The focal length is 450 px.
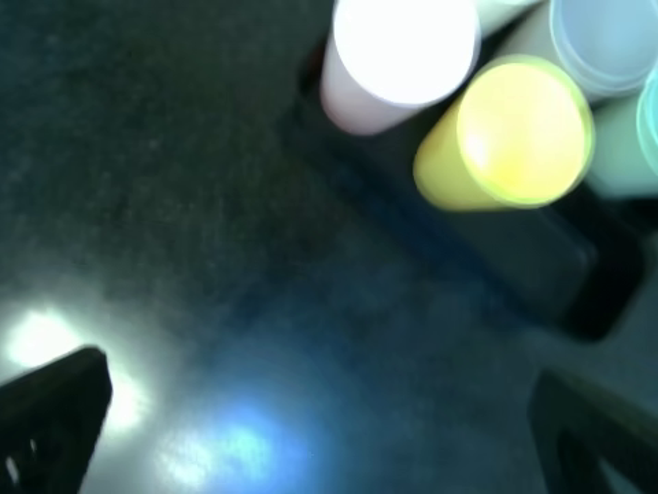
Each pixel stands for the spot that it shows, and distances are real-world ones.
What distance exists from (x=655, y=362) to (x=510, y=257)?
133mm

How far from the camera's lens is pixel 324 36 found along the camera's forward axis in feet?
1.01

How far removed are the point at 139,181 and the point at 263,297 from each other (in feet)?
0.34

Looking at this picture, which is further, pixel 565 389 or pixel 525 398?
pixel 525 398

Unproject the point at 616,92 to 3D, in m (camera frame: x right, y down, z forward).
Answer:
(0.158, -0.085, 0.256)

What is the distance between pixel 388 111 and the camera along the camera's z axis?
22.7cm

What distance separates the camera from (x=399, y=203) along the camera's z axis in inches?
11.02

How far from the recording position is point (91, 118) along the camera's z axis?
26.1cm

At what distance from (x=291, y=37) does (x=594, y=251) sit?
25.6 centimetres

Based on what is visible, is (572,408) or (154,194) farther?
(154,194)

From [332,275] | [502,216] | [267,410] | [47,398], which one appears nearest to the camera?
[47,398]

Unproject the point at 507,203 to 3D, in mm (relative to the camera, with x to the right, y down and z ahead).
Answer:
(88, -21, 228)

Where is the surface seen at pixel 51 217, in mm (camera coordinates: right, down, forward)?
(-162, -17, 246)

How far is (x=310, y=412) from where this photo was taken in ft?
0.87

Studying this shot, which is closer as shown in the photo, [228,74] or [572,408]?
[572,408]

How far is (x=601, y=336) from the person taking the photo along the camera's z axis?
28.9 cm

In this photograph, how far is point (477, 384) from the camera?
0.29 m

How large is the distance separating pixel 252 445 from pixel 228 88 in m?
0.22

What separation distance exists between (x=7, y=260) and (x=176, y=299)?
0.10 meters

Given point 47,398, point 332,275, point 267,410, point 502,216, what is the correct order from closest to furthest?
point 47,398 → point 267,410 → point 332,275 → point 502,216

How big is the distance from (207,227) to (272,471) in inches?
5.86

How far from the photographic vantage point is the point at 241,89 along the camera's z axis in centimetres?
28.9

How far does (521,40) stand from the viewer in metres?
0.27
